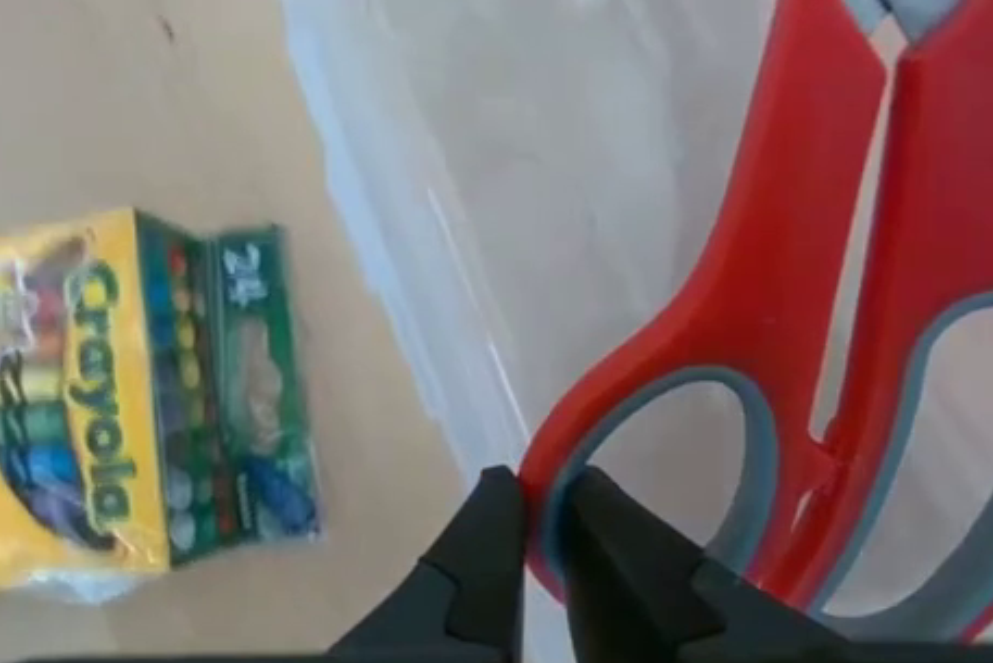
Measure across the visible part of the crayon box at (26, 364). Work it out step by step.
Actual size ~ 6.9 cm
Edge pixels: (9, 238), (56, 583)
Apparent size = sqrt((56 - 9)**2 + (583 - 238)**2) = 348 px
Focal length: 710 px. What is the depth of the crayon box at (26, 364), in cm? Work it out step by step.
Depth = focal length * actual size / apparent size = 710 * 6.9 / 348 = 14.1 cm
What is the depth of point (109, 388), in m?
0.136
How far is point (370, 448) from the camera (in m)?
0.158
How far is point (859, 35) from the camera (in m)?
0.074
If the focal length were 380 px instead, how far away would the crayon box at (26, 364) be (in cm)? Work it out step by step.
Depth = focal length * actual size / apparent size = 380 * 6.9 / 348 = 7.5 cm
